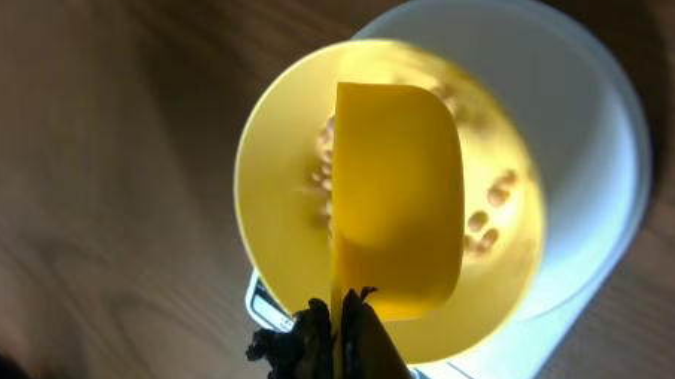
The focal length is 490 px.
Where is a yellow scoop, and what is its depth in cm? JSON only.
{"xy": [397, 155], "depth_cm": 11.1}
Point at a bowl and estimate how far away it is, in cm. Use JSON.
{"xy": [282, 196], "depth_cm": 21.6}
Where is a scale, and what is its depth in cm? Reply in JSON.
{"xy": [553, 75], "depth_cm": 17.6}
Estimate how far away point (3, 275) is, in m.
0.468
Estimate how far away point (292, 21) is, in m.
0.268
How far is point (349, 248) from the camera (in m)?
0.107
